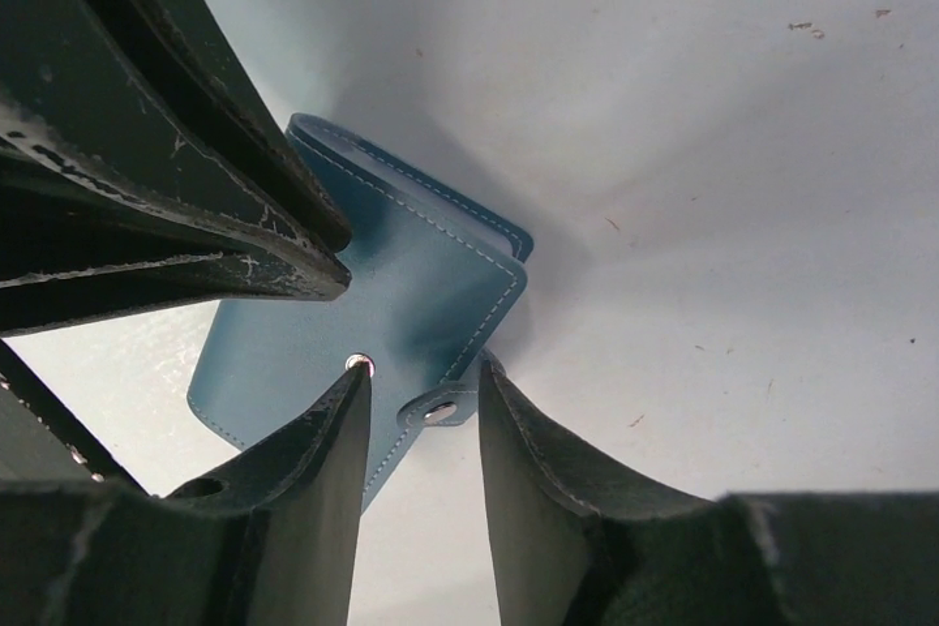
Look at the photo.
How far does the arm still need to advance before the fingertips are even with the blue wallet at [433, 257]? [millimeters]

24 mm

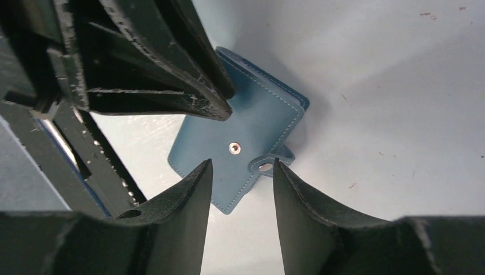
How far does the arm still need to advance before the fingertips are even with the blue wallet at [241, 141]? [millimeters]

27 mm

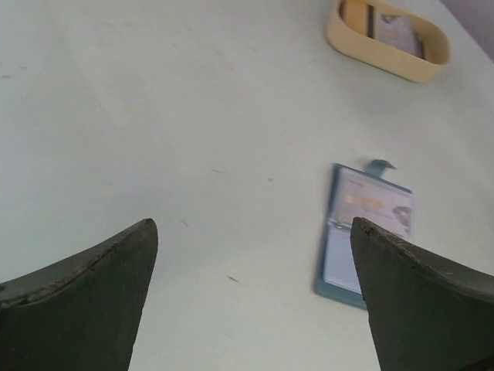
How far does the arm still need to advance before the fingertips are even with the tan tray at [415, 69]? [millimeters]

357 mm

